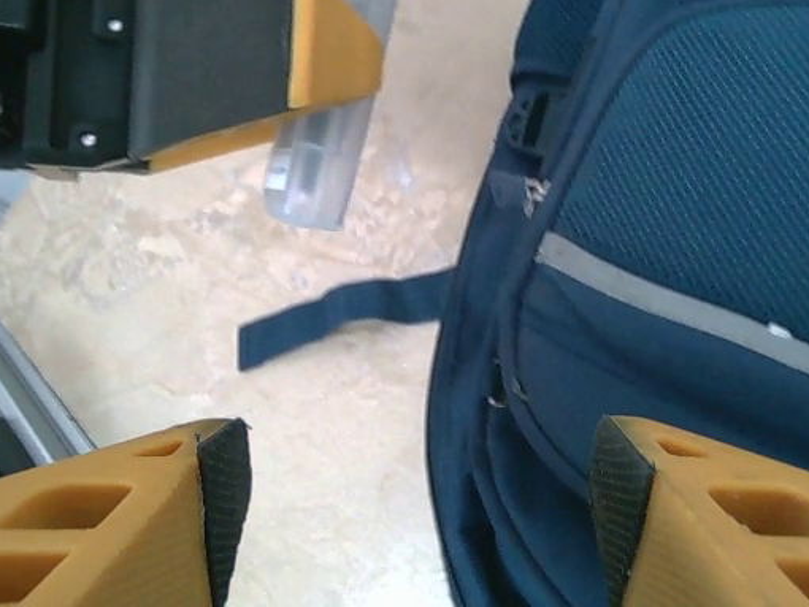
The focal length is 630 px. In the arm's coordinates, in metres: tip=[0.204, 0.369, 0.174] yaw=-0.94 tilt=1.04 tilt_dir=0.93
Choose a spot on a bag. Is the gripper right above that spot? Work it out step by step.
Bag: at (695, 249)
Going straight down, the gripper lands at: (554, 491)
Offset right in the picture ≈ 0.043 m
Offset up in the picture ≈ 0.057 m
Picture right, in the arm's axes = (cos(yaw), sin(yaw)) = (cos(-0.94), sin(-0.94)) = (0.590, -0.808)
Picture up, in the arm's axes = (-sin(yaw), cos(yaw)) = (0.808, 0.590)
Move = offset right * picture right + offset up * picture up = 0.043 * (0.590, -0.808) + 0.057 * (0.808, 0.590) = (0.071, -0.001) m
Goal = tip + move = (0.204, 0.369) + (0.071, -0.001) = (0.275, 0.368) m
Length of the move = sqrt(0.071^2 + (-0.001)^2) = 0.071 m
Lined up (within 0.02 m)? 0.071 >= 0.02, so no
